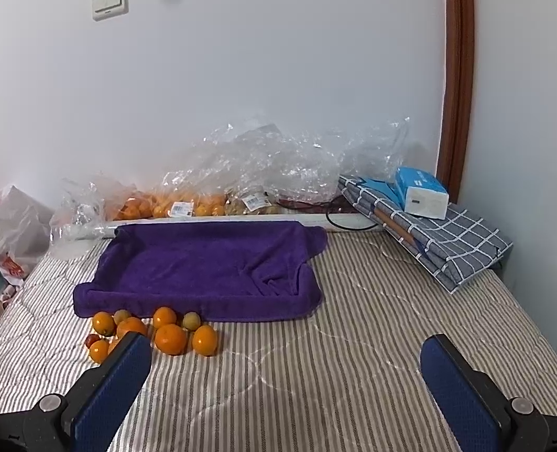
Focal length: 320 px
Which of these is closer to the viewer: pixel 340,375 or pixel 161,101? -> pixel 340,375
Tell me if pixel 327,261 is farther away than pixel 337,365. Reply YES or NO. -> YES
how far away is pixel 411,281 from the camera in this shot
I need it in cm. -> 48.2
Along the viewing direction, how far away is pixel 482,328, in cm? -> 38.0
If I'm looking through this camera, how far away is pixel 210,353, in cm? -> 36.6
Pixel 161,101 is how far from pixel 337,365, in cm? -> 63.4
